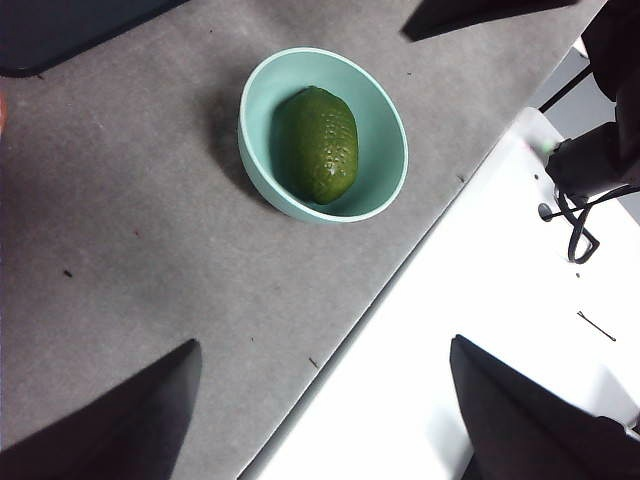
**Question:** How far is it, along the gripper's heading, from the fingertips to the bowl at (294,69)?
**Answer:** 9.0 inches

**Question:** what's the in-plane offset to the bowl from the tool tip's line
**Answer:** 0.9 inches left, 2.8 inches up

